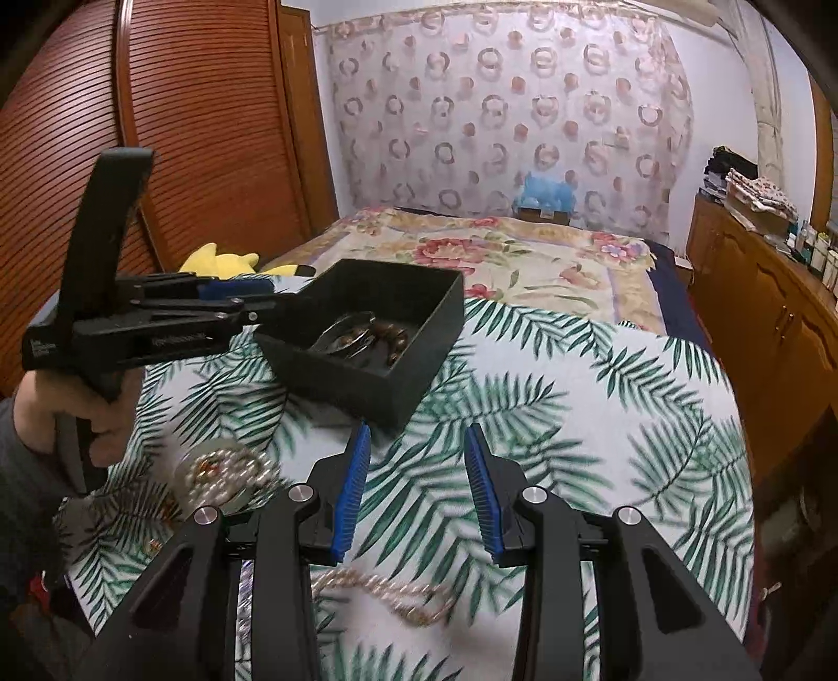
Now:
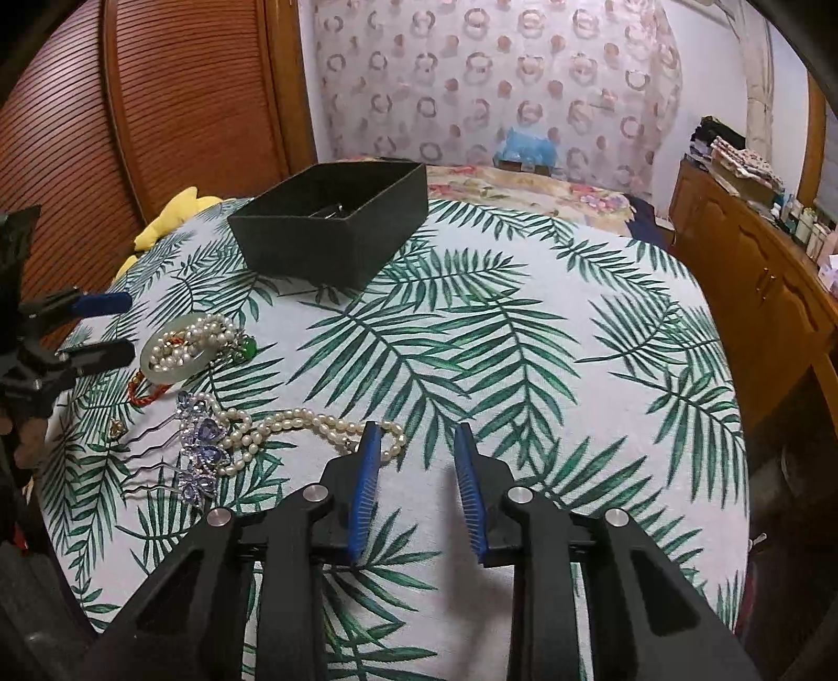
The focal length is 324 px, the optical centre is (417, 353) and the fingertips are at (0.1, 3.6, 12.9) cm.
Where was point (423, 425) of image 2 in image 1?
[468, 587]
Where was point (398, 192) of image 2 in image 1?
[437, 319]
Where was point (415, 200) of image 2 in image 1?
[453, 317]
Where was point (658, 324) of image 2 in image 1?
[690, 451]
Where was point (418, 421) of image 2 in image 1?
[464, 584]
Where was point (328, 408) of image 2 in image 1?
[377, 568]
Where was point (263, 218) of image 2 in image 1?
[295, 349]
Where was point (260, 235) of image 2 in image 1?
[291, 364]
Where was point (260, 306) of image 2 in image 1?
[294, 437]
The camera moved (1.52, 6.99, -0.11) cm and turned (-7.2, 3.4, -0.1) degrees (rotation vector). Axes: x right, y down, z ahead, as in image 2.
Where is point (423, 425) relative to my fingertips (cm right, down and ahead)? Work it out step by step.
In image 1: (468, 587)
Lens distortion: too large to triangulate
Estimated depth ≈ 15.1 cm
Right of the camera = (x − centre x) × depth ÷ focal length = (423 − 417) × 15.1 ÷ 324 = 0.3 cm
Down from the camera = (y − centre y) × depth ÷ focal length = (425 − 353) × 15.1 ÷ 324 = 3.4 cm
From the fingertips = (right, down, depth) − fingertips = (0.3, 3.4, 15.1) − (0.1, 3.6, 12.9) = (0.2, -0.2, 2.2) cm
If I closed now, would that point be between the fingertips? no
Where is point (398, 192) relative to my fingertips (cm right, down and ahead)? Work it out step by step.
In image 1: (437, 319)
Lens distortion: too large to triangulate
Estimated depth ≈ 22.2 cm
Right of the camera ≈ -1.5 cm
Down from the camera ≈ -12.1 cm
From the fingertips = (right, down, depth) − fingertips = (-1.5, -12.1, 22.2) − (0.1, 3.6, 12.9) = (-1.6, -15.7, 9.3) cm
If I closed now, would that point be between the fingertips? no
